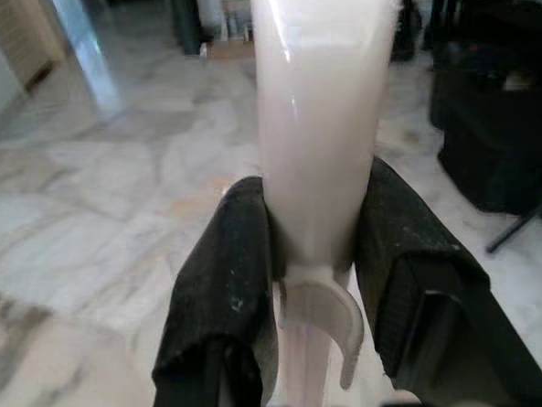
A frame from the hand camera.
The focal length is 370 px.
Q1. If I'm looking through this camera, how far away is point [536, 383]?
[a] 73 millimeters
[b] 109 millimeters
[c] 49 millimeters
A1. [a] 73 millimeters

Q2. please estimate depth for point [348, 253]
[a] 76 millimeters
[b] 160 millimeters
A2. [a] 76 millimeters

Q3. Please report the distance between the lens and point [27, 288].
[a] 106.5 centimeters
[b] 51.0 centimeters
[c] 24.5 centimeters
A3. [a] 106.5 centimeters

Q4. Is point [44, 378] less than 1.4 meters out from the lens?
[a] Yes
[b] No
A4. [a] Yes

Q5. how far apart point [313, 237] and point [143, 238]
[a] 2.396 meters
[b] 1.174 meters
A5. [b] 1.174 meters

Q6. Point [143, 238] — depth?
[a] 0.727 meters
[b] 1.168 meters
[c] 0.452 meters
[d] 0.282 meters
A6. [b] 1.168 meters

